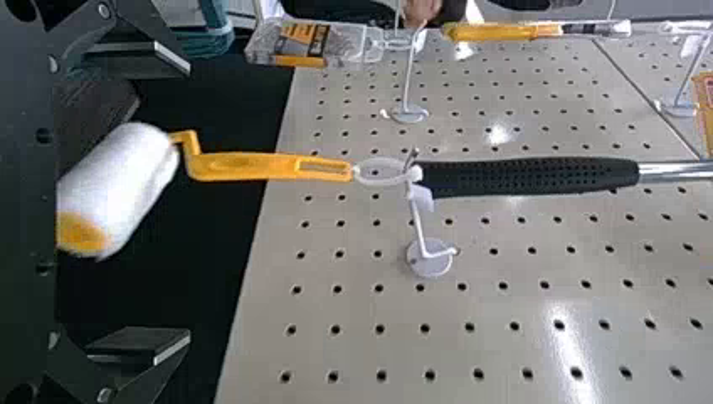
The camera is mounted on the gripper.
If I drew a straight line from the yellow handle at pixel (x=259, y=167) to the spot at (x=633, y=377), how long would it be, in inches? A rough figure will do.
10 inches

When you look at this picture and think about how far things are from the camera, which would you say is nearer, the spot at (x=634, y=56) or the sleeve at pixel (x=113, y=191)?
the sleeve at pixel (x=113, y=191)

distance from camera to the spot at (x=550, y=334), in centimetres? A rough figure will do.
23 centimetres

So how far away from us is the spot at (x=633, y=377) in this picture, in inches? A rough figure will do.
8 inches

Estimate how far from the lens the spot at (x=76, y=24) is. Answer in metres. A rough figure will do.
0.10 metres

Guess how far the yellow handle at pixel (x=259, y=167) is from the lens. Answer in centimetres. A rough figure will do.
21 centimetres

